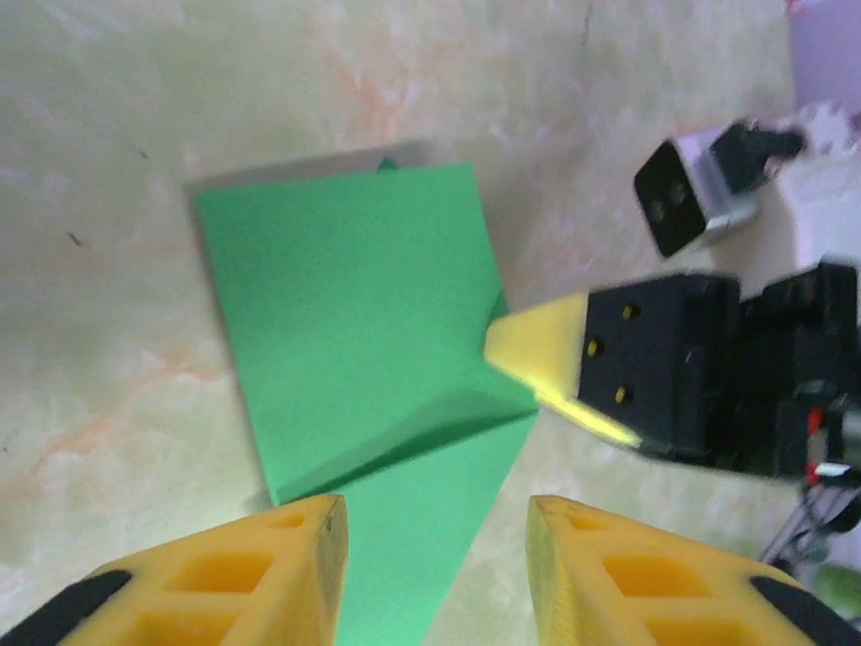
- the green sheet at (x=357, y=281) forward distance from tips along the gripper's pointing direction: 0.089 m
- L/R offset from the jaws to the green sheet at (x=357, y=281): Left by 0.027 m
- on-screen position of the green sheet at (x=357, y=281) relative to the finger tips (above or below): Above
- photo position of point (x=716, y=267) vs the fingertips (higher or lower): Higher
